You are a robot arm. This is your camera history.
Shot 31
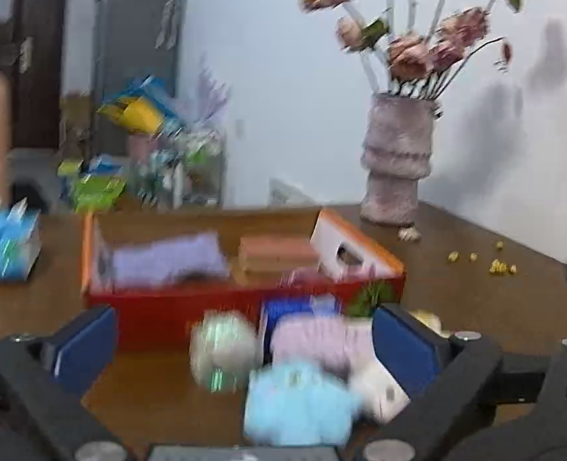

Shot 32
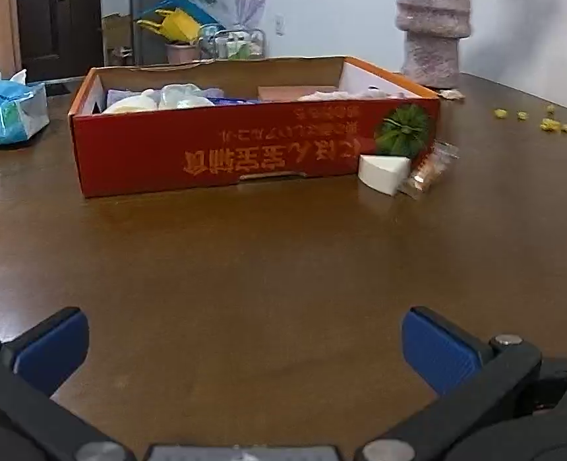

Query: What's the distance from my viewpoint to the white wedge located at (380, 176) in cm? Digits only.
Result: 40.5
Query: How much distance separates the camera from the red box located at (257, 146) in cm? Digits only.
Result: 39.7
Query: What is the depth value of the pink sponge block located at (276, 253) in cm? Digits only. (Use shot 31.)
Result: 62.7
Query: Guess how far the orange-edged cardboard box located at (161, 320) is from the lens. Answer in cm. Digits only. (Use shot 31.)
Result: 43.0
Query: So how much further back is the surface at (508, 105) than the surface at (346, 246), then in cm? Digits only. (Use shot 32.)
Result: 38.9
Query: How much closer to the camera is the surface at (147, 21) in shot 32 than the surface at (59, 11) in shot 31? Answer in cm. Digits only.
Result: 124.8
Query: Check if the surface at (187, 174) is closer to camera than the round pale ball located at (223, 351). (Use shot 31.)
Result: No.
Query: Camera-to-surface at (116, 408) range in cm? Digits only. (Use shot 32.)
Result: 19.8
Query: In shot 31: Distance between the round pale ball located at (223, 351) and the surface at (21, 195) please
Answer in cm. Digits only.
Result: 107.1
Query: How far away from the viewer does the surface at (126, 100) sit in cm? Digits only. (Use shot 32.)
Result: 43.9
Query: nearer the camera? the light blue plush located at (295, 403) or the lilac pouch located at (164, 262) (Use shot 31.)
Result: light blue plush
